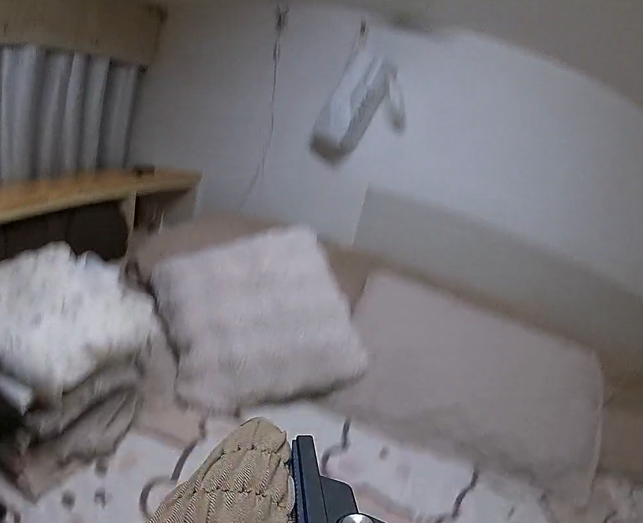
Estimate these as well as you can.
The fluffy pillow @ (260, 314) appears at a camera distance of 72 centimetres.
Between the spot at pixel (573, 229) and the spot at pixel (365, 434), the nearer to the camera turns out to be the spot at pixel (365, 434).
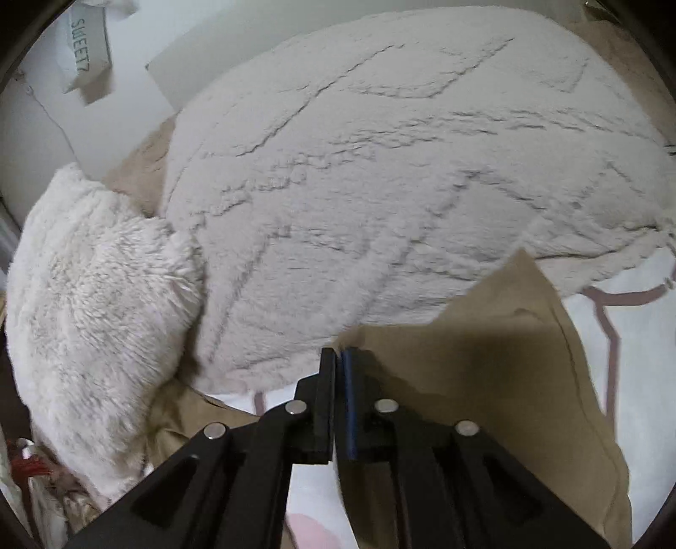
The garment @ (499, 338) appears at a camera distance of 13 centimetres.
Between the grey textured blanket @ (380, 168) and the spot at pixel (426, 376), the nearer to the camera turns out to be the spot at pixel (426, 376).
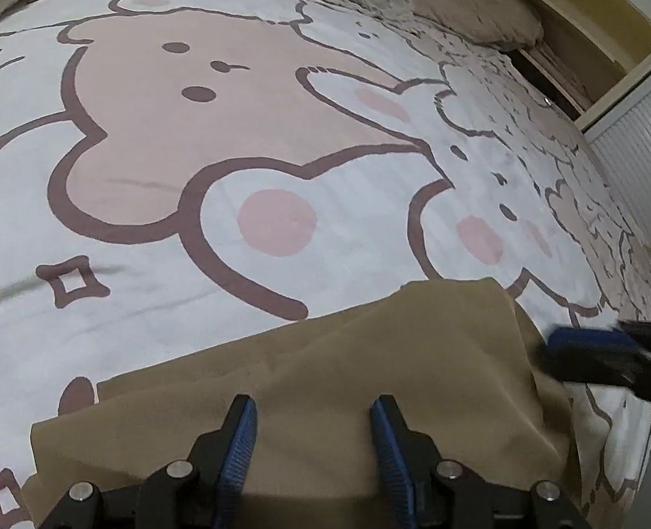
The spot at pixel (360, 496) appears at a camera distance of 10 centimetres.
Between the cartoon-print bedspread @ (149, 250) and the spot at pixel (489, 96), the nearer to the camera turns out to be the cartoon-print bedspread @ (149, 250).
